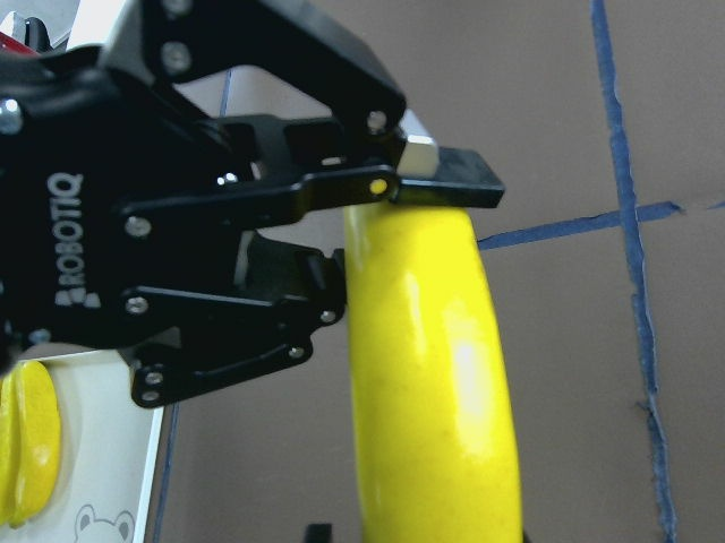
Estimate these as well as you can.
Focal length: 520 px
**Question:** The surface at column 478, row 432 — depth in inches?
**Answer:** 4.6 in

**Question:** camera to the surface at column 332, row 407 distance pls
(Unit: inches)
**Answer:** 15.4 in

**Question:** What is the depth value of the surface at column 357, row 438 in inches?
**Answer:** 5.1 in

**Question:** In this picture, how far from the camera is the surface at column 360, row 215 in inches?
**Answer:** 5.8 in

